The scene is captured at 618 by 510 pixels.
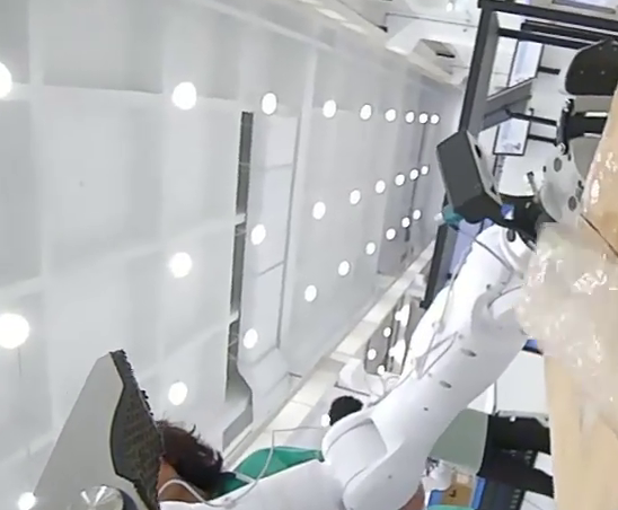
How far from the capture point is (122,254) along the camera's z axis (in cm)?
457.9

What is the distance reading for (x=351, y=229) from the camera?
712.8cm

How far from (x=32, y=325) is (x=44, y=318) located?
88 millimetres

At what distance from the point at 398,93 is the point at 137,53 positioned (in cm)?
353.5

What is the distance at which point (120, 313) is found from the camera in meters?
4.673

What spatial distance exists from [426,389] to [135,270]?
4.440 m

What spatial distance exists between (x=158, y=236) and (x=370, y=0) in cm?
392.8

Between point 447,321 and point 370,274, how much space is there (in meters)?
6.707

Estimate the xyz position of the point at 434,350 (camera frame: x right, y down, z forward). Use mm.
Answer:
(118, 104, 559)

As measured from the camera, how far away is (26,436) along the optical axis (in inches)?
161.73

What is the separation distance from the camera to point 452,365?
1.786 feet

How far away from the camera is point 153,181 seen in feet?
15.637

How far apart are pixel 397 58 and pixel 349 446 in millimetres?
7012

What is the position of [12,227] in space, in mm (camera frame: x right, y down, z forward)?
(-1838, -134, 3835)

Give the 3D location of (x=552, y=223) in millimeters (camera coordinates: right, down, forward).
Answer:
(172, -22, 389)

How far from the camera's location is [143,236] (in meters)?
4.764

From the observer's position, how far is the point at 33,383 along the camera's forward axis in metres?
4.105

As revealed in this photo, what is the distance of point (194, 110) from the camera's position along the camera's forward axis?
5022 millimetres
